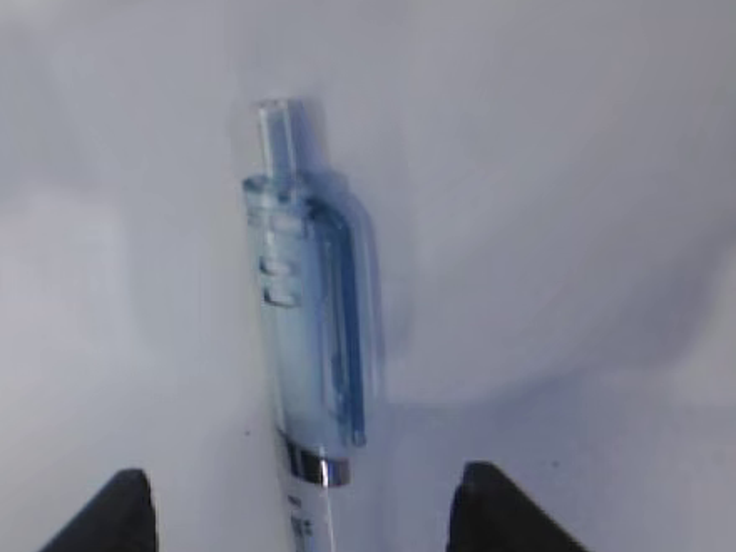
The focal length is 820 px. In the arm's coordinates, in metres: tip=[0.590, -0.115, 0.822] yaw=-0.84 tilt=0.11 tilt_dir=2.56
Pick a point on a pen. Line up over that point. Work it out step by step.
Pen: at (298, 236)
Going straight down, the gripper lands at: (304, 433)
Error right in the image ≈ -0.002 m
Error up in the image ≈ 0.032 m
Image right, in the arm's axes = (cos(yaw), sin(yaw)) = (cos(-0.84), sin(-0.84)) = (0.667, -0.745)
Image up, in the arm's axes = (-sin(yaw), cos(yaw)) = (0.745, 0.667)
Move = error right × image right + error up × image up = -0.002 × (0.667, -0.745) + 0.032 × (0.745, 0.667) = (0.023, 0.023) m
Goal = tip + move = (0.590, -0.115) + (0.023, 0.023) = (0.613, -0.092) m
Length of the move = √(0.023² + 0.023²) = 0.033 m
Already lined up (within 0.02 m)? 0.033 ≥ 0.02, so no
